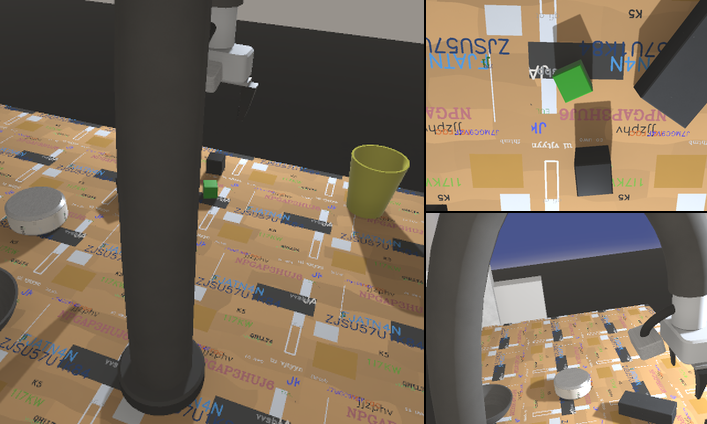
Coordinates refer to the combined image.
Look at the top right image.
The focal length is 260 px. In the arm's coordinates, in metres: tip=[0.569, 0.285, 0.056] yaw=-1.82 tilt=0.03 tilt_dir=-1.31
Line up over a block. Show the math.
Block: pixel (573, 81)
Spot straight below the gripper: (583, 88)
Error right in the image: about -0.007 m
Error up in the image: about 0.013 m
Image right, in the arm's axes = (cos(yaw), sin(yaw)) = (cos(-1.82), sin(-1.82)) = (-0.247, -0.969)
Image up, in the arm's axes = (-sin(yaw), cos(yaw)) = (0.969, -0.247)
Move = error right * image right + error up * image up = -0.007 * (-0.247, -0.969) + 0.013 * (0.969, -0.247) = (0.014, 0.004) m
New position = tip + move = (0.569, 0.285) + (0.014, 0.004) = (0.583, 0.289) m
Distance to move = sqrt(0.014^2 + 0.004^2) = 0.015 m
Lined up before moving (within 0.02 m)? 0.015 < 0.02, so yes
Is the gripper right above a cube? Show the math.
Cube: pixel (593, 170)
Spot straight below the gripper: (583, 88)
Error right in the image: about 0.009 m
Error up in the image: about -0.059 m
Image right, in the arm's axes = (cos(yaw), sin(yaw)) = (cos(-1.82), sin(-1.82)) = (-0.247, -0.969)
Image up, in the arm's axes = (-sin(yaw), cos(yaw)) = (0.969, -0.247)
Move = error right * image right + error up * image up = 0.009 * (-0.247, -0.969) + (-0.059) * (0.969, -0.247) = (-0.059, 0.006) m
New position = tip + move = (0.569, 0.285) + (-0.059, 0.006) = (0.510, 0.291) m
Distance to move = sqrt((-0.059)^2 + 0.006^2) = 0.059 m
Lined up (within 0.02 m)? 0.059 >= 0.02, so no
